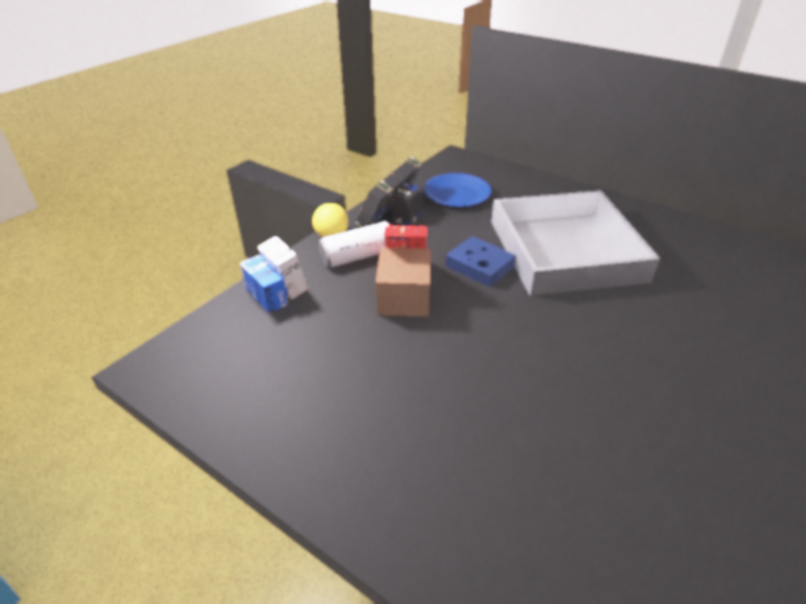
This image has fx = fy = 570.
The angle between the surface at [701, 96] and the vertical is 0°.
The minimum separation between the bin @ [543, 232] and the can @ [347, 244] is 20.9 cm.
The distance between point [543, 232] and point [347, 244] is 39.5 cm.
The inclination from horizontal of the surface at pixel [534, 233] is 0°.
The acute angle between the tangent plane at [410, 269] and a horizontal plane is 0°.
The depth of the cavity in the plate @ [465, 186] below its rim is 1.3 cm.
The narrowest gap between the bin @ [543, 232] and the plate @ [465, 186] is 5.5 cm.
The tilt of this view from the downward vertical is 50°.
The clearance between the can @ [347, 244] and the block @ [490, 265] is 10.0 cm.
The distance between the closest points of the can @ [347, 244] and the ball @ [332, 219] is 2.8 cm.
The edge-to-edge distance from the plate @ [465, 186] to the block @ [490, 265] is 12.7 cm.
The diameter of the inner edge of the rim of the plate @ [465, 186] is 13.6 cm.
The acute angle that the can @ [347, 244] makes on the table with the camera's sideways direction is 26°.
